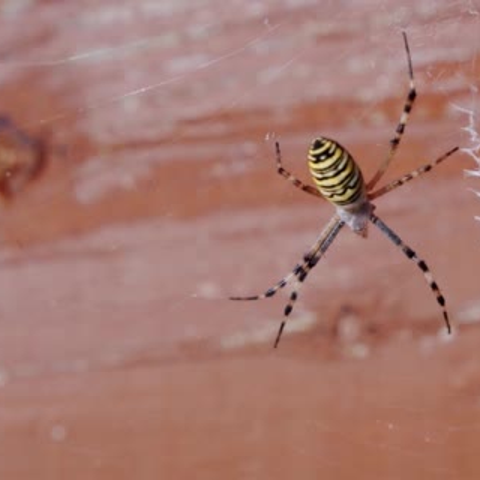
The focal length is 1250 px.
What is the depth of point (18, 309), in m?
0.17
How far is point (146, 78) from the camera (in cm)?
17.2
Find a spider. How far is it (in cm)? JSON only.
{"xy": [350, 203], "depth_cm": 16.9}
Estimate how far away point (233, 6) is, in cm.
16.9
